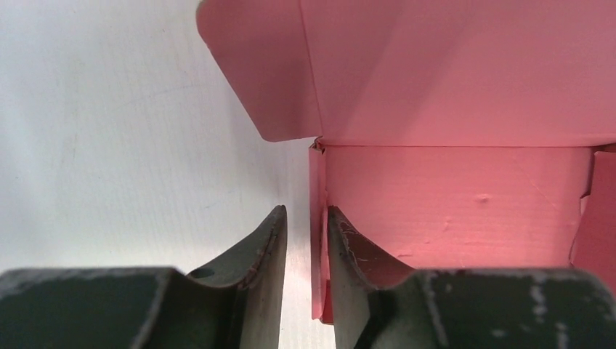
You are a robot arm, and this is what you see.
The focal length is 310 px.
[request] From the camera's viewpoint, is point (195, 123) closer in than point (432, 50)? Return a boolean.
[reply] false
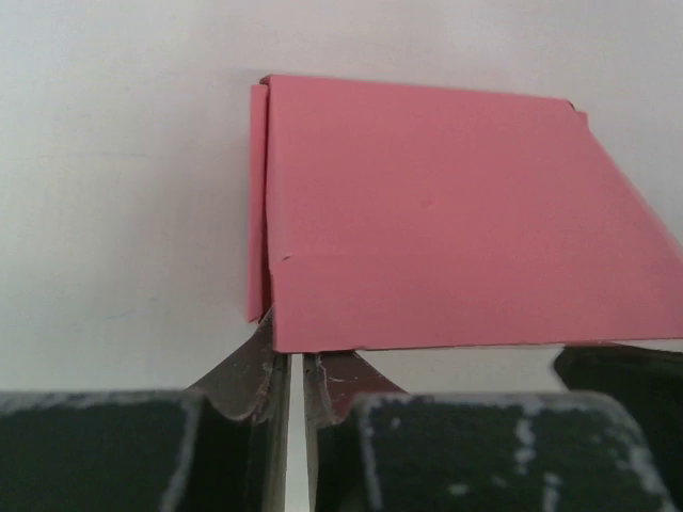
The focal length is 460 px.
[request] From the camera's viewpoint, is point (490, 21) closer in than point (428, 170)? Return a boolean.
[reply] false
